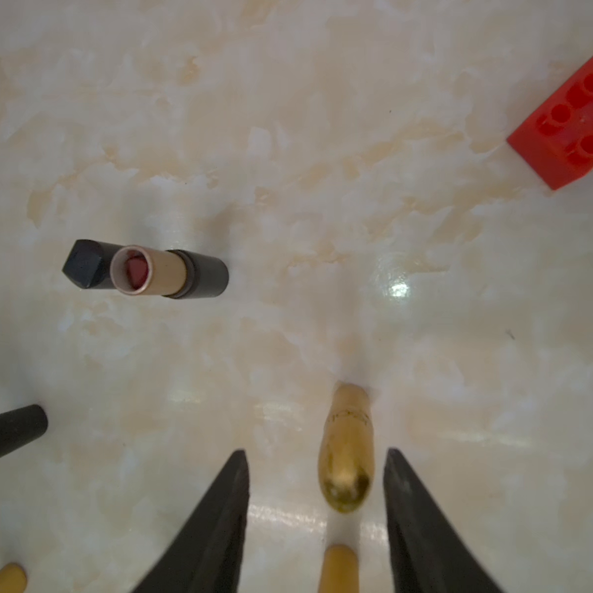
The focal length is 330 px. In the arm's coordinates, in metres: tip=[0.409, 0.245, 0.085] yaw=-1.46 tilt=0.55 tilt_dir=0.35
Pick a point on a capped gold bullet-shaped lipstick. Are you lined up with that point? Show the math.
Capped gold bullet-shaped lipstick: at (346, 451)
Going straight down, the gripper lands at: (320, 463)
Gap right in the picture ≈ 0.008 m
Gap up in the picture ≈ 0.002 m
Picture right, in the arm's axes = (cos(yaw), sin(yaw)) = (cos(-1.46), sin(-1.46)) = (0.111, -0.994)
Picture up, in the arm's axes = (-sin(yaw), cos(yaw)) = (0.994, 0.111)
Move = gap right · picture right + gap up · picture up = 0.008 · (0.111, -0.994) + 0.002 · (0.994, 0.111) = (0.003, -0.008) m
Target = tip + move = (0.409, 0.245) + (0.003, -0.008) = (0.412, 0.237) m
Length of the move = √(0.003² + (-0.008)²) = 0.009 m
Lined up (within 0.02 m)? 0.009 < 0.02, so yes
